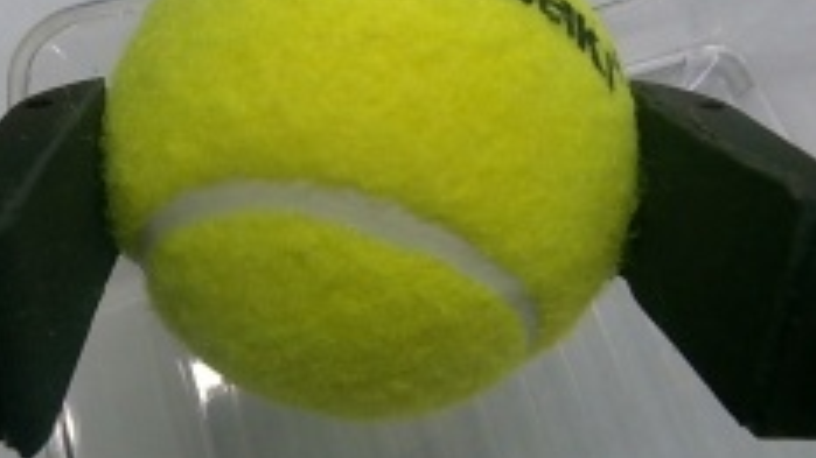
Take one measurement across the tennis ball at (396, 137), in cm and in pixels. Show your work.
True span: about 6.6 cm
Edges: (147, 276), (600, 25)
Span in the image = sqrt((600 - 147)^2 + (276 - 25)^2) = 518 px
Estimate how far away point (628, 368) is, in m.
0.163
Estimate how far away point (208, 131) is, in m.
0.087
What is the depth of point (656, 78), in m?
0.187
